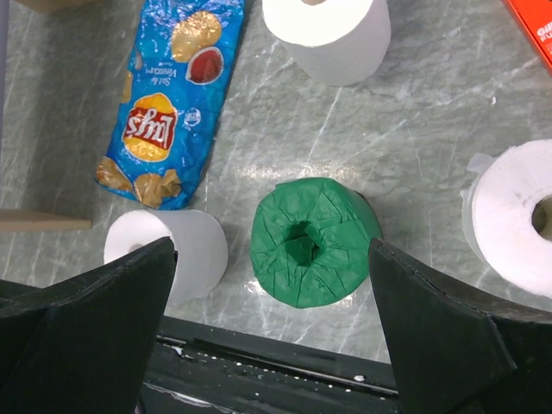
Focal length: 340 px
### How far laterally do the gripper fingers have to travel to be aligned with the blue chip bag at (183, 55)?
Left by 13.5cm

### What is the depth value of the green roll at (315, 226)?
About 28.2cm

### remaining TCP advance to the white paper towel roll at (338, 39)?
About 21.9cm

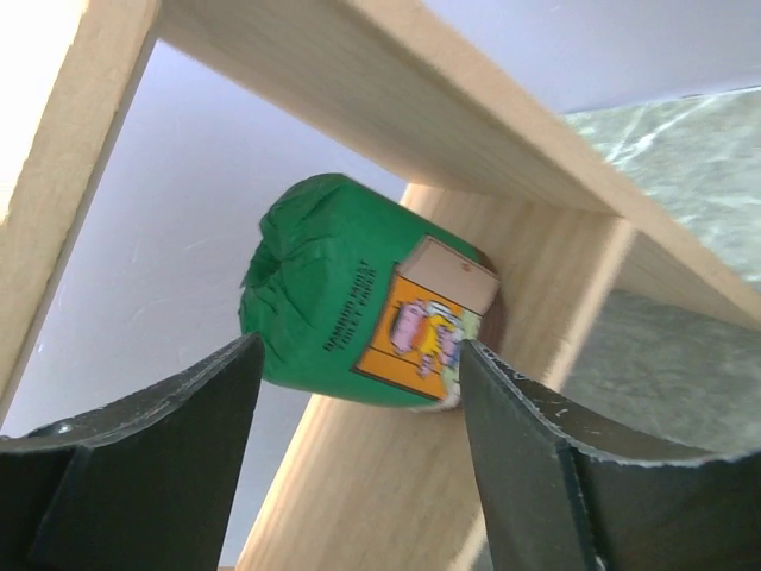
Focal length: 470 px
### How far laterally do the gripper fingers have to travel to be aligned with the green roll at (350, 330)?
Left by 0.7cm

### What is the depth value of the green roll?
About 20.2cm

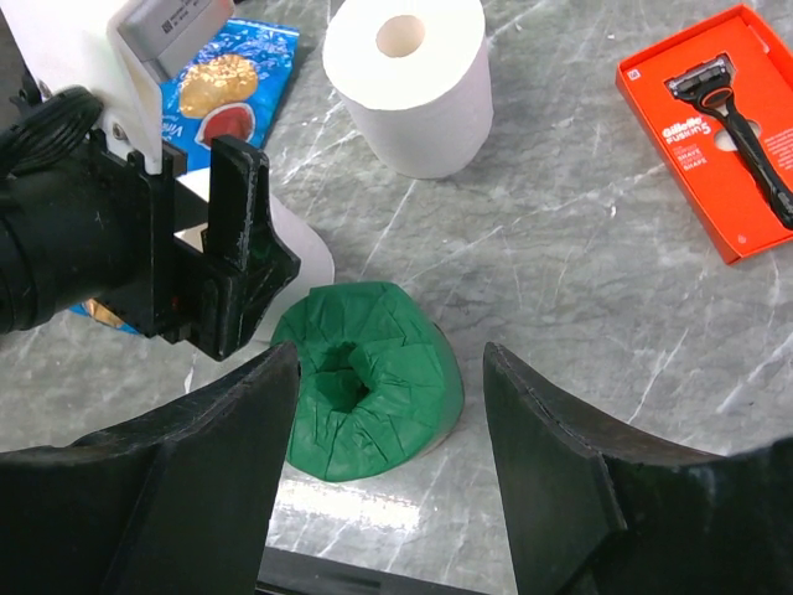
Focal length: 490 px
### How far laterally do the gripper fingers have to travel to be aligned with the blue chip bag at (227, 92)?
Left by 16.7cm

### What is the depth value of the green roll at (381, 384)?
About 26.1cm

